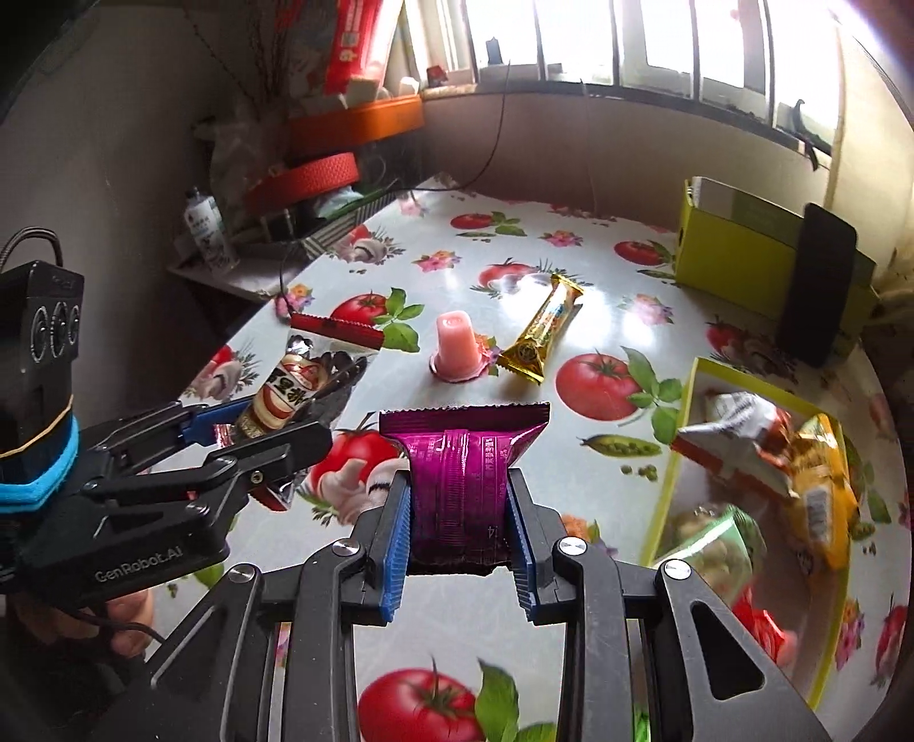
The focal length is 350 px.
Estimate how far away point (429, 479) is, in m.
0.108
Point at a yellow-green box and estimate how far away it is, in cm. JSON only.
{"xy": [743, 251], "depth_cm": 25.5}
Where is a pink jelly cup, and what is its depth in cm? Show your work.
Pixel: (456, 343)
Opposite edges: (458, 382), (467, 315)
Apparent span = sqrt((467 - 458)**2 + (382 - 315)**2) = 68 px
True span ~ 5.2 cm
Distance = focal length * true span / apparent span = 350 * 5.2 / 68 = 26.8 cm
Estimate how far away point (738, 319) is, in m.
0.284
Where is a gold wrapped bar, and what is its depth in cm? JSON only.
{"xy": [543, 326], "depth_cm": 27.4}
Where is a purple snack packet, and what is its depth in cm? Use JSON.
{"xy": [460, 480], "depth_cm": 10.6}
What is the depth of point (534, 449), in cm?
22.2
